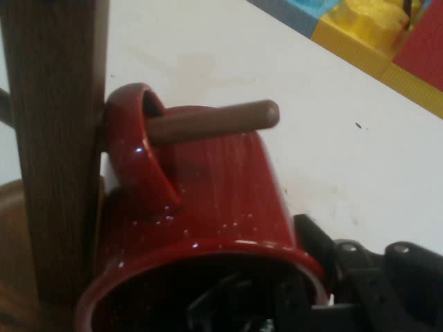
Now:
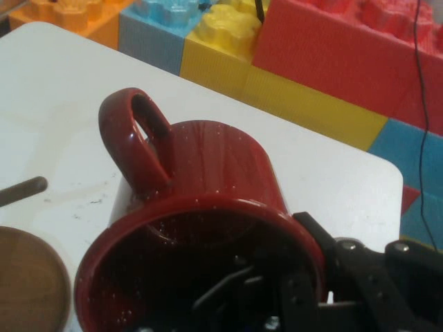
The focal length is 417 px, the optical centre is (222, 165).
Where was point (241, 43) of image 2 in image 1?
[384, 35]
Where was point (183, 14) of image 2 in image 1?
out of view
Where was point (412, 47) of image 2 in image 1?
out of view
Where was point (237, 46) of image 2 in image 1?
[378, 38]
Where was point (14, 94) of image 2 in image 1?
[143, 31]
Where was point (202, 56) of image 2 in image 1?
[333, 43]
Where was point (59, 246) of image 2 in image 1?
hidden
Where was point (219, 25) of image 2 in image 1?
[363, 10]
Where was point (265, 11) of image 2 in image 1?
[414, 6]
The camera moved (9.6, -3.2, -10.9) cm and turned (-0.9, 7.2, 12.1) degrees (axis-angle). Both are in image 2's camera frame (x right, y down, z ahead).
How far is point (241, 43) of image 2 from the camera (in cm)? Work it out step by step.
Match in image 1: (384, 35)
Lens distortion: small
Corrected for the turn = (384, 35) rotated by (0.9, -7.2, -12.1) degrees = (297, 8)
Parallax in x = 297 - 241 = 56 px
Pixels from centre = 297 - 222 = 75 px
Depth = (focal length * move right - pixels from centre * move ahead) / parallax = (417 * 9.6 - 75 * (-10.9)) / 56 = (4003.2 - (-817.5)) / 56 = 4820.7 / 56 = 86.1 cm
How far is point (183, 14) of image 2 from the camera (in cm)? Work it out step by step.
Match in image 1: out of view, so can't triangulate
Estimated depth: about 88.5 cm
